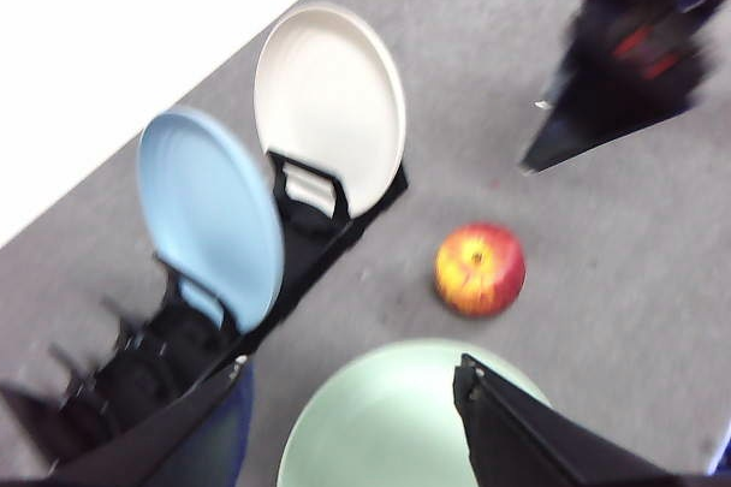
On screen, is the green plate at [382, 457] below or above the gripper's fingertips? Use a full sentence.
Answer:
In the photo, the green plate at [382, 457] is below the gripper's fingertips.
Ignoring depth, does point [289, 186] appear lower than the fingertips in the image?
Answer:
No.
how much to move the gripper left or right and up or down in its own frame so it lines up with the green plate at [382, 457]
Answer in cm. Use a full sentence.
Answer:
The sideways and vertical offset from the gripper's axis to the green plate at [382, 457] is 2.1 cm to the right and 20.8 cm down.
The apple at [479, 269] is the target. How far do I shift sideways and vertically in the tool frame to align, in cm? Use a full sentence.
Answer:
To center the apple at [479, 269] on the tool axis, the gripper moves 9.6 cm to the right and 8.0 cm down.
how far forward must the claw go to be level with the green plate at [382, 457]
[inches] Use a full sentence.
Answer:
Along the tool axis, the green plate at [382, 457] sits beyond the tool tip by 8.6 in.
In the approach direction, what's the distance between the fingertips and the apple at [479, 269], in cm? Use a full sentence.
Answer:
Along the gripper's pointing direction, the apple at [479, 269] lies ahead of the fingertips by 27.8 cm.
